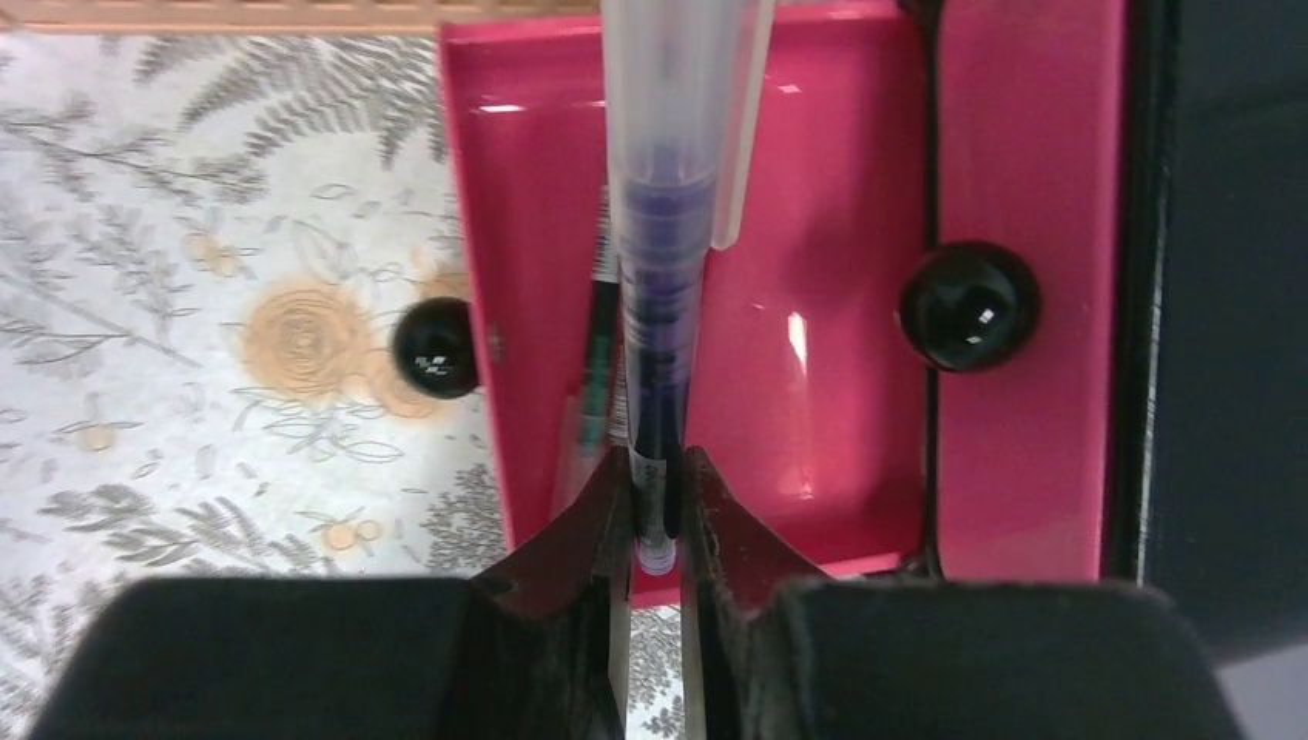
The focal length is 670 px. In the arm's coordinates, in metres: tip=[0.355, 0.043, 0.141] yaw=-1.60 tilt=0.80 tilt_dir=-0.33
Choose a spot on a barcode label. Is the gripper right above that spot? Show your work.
Barcode label: pixel (597, 269)
Where the gripper would land: (599, 411)
Offset right in the image ≈ 0.002 m
Offset up in the image ≈ 0.045 m
Image right, in the arm's axes = (cos(yaw), sin(yaw)) = (cos(-1.60), sin(-1.60)) = (-0.029, -1.000)
Image up, in the arm's axes = (-sin(yaw), cos(yaw)) = (1.000, -0.029)
Move = offset right × image right + offset up × image up = 0.002 × (-0.029, -1.000) + 0.045 × (1.000, -0.029) = (0.045, -0.003) m
New position = tip + move = (0.355, 0.043) + (0.045, -0.003) = (0.400, 0.040) m
Length of the move = √(0.045² + (-0.003)²) = 0.045 m
Lined up (within 0.02 m)? 0.045 ≥ 0.02, so no
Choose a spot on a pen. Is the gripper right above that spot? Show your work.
Pen: pixel (684, 45)
Where the gripper would land: (599, 411)
Offset right in the image ≈ -0.021 m (measured parallel to the ground, though from here the point appears right of the landing spot)
Offset up in the image ≈ 0.057 m
Image right, in the arm's axes = (cos(yaw), sin(yaw)) = (cos(-1.60), sin(-1.60)) = (-0.029, -1.000)
Image up, in the arm's axes = (-sin(yaw), cos(yaw)) = (1.000, -0.029)
Move = offset right × image right + offset up × image up = -0.021 × (-0.029, -1.000) + 0.057 × (1.000, -0.029) = (0.058, 0.019) m
New position = tip + move = (0.355, 0.043) + (0.058, 0.019) = (0.413, 0.062) m
Length of the move = √(0.058² + 0.019²) = 0.061 m
Lined up (within 0.02 m)? 0.061 ≥ 0.02, so no
